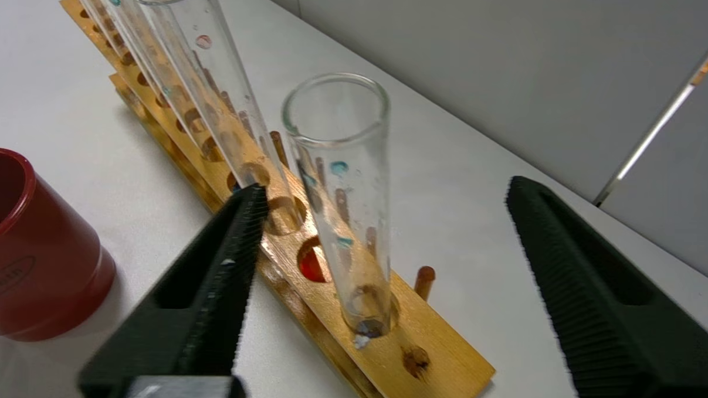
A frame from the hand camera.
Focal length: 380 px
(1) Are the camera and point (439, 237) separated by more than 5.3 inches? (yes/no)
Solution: yes
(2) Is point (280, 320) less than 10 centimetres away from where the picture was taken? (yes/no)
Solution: no
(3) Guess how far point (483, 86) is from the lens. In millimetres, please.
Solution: 310 millimetres
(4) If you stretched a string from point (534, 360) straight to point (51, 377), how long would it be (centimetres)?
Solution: 27.7 centimetres
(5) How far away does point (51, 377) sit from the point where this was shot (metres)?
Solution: 0.216 metres
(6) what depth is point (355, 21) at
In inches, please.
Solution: 15.7 inches
